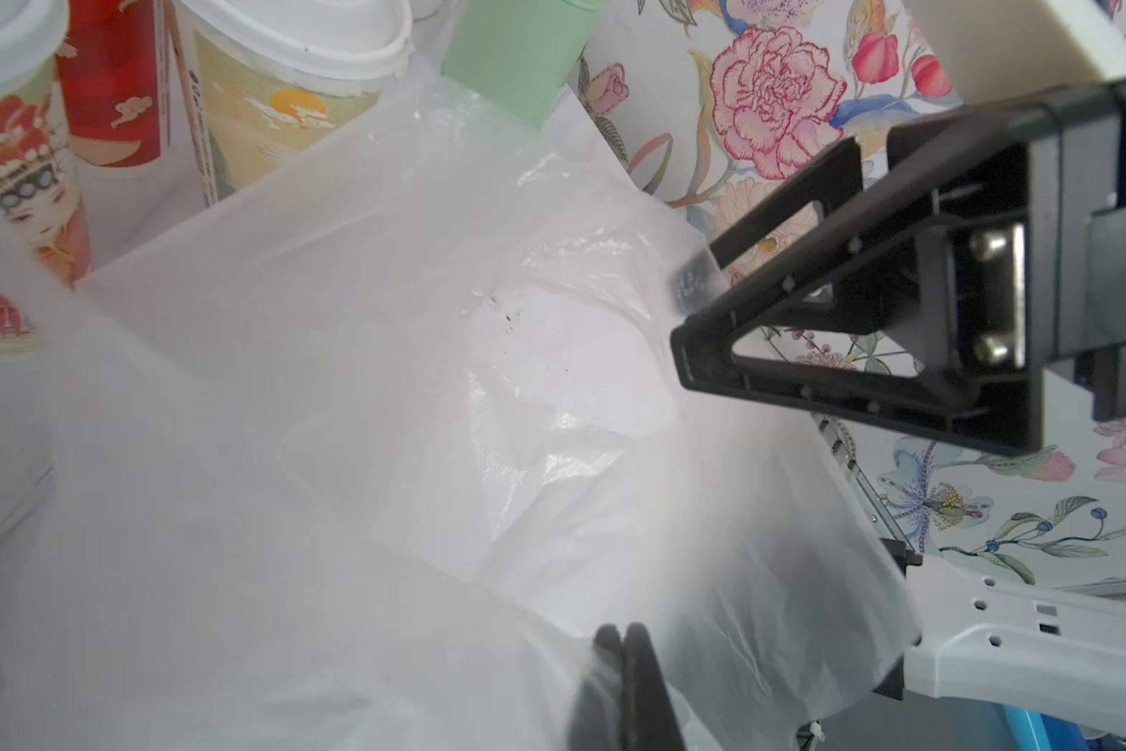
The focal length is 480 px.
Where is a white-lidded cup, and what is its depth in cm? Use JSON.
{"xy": [289, 36], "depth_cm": 17.7}
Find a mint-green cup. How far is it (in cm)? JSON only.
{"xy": [532, 11], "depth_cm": 37.7}
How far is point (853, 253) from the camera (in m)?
0.115
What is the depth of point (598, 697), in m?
0.075
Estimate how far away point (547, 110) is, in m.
0.478
